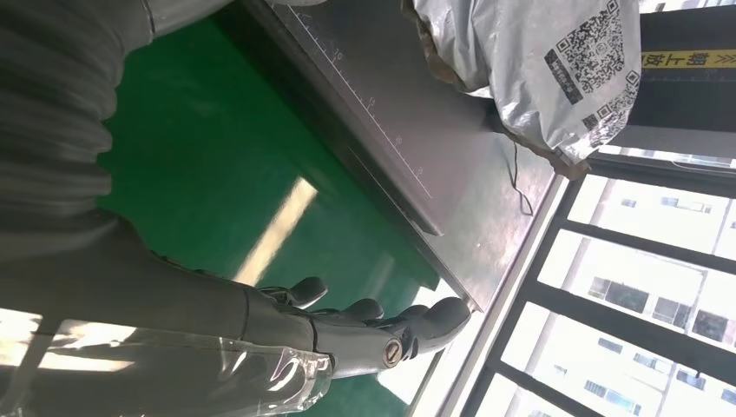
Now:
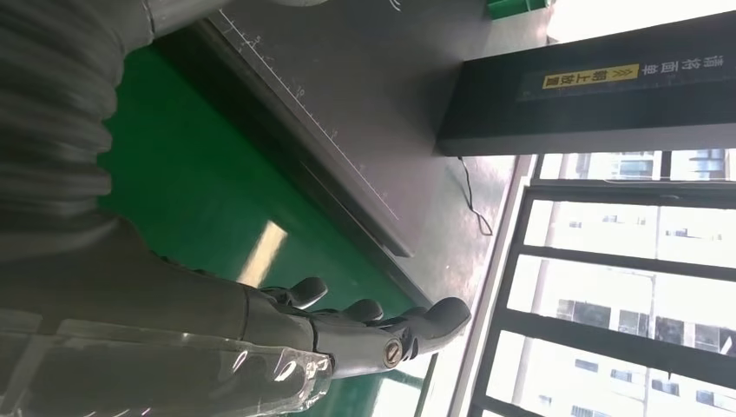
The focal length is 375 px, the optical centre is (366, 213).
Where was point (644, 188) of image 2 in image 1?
[715, 175]
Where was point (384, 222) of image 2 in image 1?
[415, 200]
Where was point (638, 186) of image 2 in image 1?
[708, 173]
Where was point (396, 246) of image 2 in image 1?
[425, 223]
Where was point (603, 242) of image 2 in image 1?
[655, 228]
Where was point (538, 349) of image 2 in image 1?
[562, 324]
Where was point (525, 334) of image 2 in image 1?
[551, 309]
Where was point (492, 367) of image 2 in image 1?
[512, 334]
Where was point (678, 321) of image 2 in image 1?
[721, 319]
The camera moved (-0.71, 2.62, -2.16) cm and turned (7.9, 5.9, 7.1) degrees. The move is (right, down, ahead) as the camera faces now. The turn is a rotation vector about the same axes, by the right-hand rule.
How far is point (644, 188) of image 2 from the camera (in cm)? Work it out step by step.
Same point in image 1: (715, 175)
Lens distortion: small
Without the rotation = (715, 175) rotated by (-7.9, -5.9, -7.1) degrees = (642, 191)
Disparity in y = 191 - 188 = 3 px, too small to triangulate
Estimated depth ~ 327.4 cm
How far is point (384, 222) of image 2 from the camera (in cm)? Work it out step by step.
Same point in image 1: (415, 200)
Lens distortion: small
Without the rotation = (415, 200) rotated by (-7.9, -5.9, -7.1) degrees = (377, 248)
Disparity in y = 248 - 222 = 26 px
Pixels from centre = 248 - 213 = 35 px
Depth = (focal length * move down - pixels from centre * move ahead) / disparity = (375 * 2.62 - 35 * (-2.16)) / 26 = (982.5 - (-75.6)) / 26 = 1058.1 / 26 = 40.7 cm
